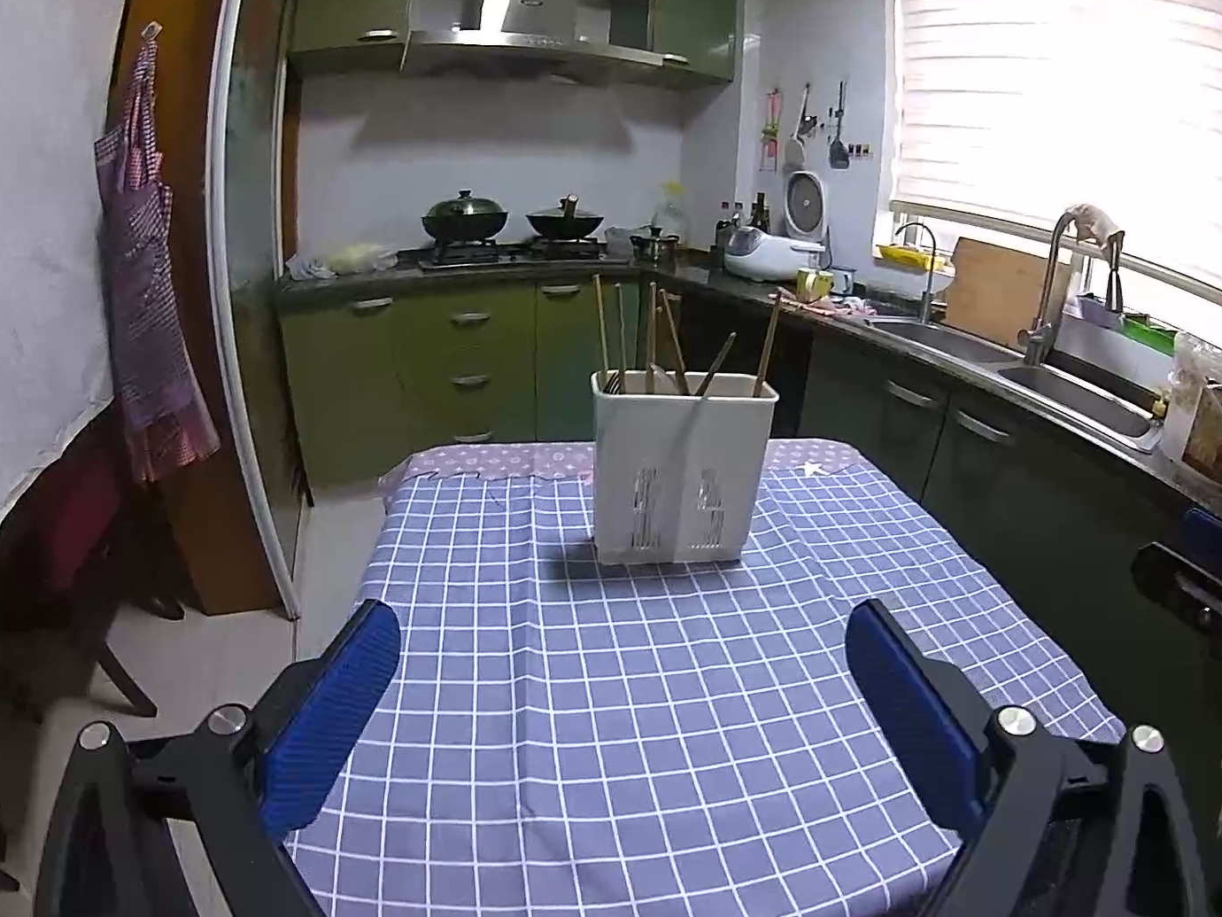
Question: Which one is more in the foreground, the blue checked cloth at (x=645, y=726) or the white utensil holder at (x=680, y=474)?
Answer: The blue checked cloth is in front.

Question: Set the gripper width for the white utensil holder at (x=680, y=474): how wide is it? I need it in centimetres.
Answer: I'd put it at 13.8 centimetres.

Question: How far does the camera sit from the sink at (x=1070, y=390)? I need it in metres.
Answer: Roughly 0.893 metres from the viewpoint.

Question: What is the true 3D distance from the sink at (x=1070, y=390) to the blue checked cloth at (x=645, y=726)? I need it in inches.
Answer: Looks like 46.3 inches.

